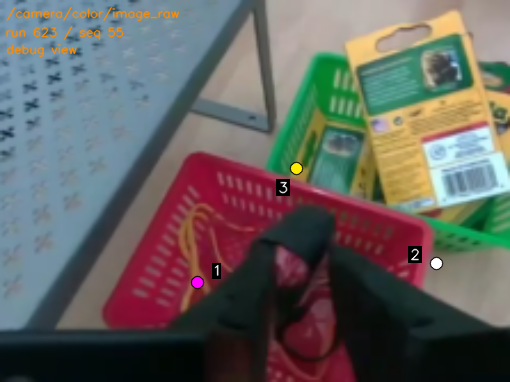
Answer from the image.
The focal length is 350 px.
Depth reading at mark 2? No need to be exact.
0.23 m
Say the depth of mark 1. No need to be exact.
0.23 m
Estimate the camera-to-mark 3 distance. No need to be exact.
0.25 m
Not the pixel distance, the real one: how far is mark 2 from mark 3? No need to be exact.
0.12 m
